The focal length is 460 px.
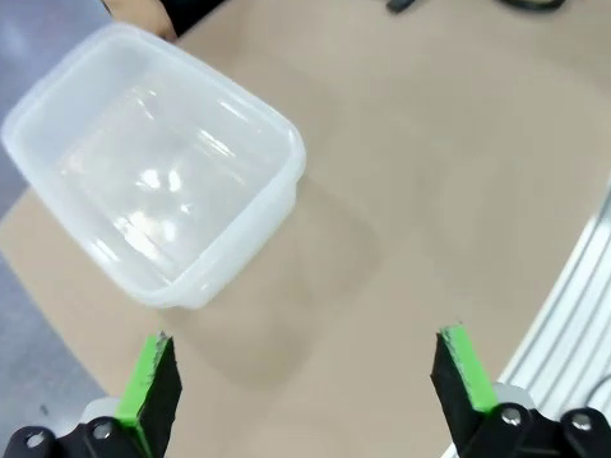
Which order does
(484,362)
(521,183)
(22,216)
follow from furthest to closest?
(22,216), (521,183), (484,362)

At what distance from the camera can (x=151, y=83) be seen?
555 millimetres

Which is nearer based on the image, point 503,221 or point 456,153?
point 503,221

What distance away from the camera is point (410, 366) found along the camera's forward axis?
0.432m

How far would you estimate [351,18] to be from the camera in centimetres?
61.8

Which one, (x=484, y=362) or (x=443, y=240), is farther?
(x=443, y=240)

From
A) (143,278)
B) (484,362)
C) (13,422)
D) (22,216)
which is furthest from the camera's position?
(13,422)

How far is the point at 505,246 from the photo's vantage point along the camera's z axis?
1.537ft

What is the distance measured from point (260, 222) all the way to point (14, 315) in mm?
1495

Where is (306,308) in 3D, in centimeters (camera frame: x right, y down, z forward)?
(0.1, 8.0, 46.4)

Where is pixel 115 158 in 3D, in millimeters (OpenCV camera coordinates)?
(-242, -89, 552)

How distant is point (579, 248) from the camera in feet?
1.986

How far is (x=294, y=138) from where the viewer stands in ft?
1.343

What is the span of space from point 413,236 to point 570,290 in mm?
294

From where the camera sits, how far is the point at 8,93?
6.291ft

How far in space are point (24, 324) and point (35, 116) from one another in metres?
1.279

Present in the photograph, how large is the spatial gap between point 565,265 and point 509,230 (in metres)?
0.077

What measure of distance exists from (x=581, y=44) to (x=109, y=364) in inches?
30.12

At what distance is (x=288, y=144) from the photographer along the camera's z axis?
0.418 m

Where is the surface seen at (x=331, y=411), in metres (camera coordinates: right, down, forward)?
(0.024, 0.175, 0.422)

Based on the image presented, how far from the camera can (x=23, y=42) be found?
2.062m

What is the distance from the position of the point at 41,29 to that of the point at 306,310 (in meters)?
2.454

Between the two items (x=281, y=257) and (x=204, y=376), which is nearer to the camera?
(x=204, y=376)
